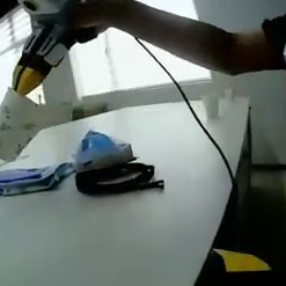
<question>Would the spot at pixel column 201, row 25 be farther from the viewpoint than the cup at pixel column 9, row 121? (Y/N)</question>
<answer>Y</answer>
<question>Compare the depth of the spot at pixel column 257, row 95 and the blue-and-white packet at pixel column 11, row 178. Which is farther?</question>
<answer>the spot at pixel column 257, row 95</answer>
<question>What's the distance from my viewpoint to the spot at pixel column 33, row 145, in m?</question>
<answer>0.860 m</answer>
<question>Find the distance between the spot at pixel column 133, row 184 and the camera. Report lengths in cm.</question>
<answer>34.6 cm</answer>
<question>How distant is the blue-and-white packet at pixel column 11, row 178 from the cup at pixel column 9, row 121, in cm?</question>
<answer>16.6 cm</answer>
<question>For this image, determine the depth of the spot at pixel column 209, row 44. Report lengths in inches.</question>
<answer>15.1 in</answer>
